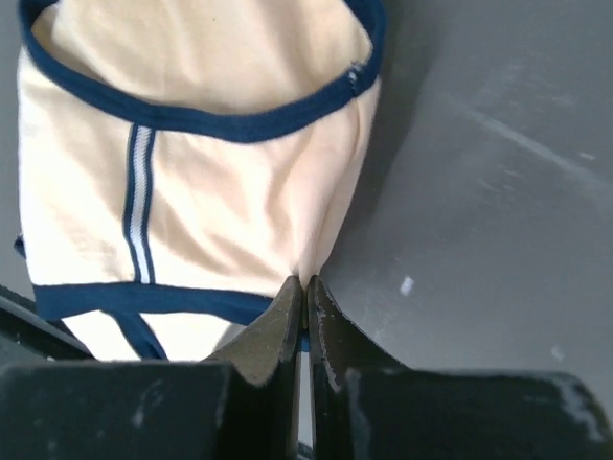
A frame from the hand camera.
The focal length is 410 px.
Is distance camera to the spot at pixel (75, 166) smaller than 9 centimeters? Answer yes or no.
no
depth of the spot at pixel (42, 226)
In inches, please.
6.0 inches
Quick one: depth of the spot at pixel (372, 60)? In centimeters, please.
11.8 centimeters
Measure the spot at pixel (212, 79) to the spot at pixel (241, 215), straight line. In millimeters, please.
45 millimeters
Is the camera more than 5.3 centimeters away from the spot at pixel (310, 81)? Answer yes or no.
yes
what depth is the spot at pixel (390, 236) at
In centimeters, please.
14.7 centimeters
